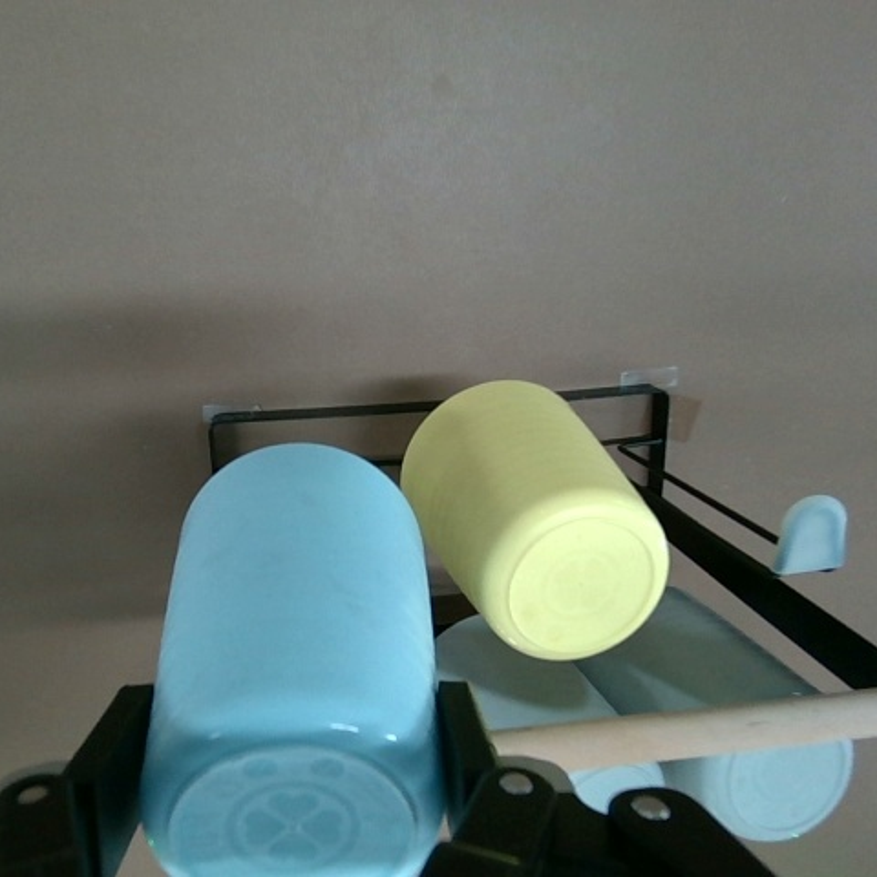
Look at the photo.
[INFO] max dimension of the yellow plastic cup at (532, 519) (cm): 10.0
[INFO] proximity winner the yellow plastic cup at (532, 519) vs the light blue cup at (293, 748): light blue cup
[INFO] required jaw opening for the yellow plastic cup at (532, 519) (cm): 6.0
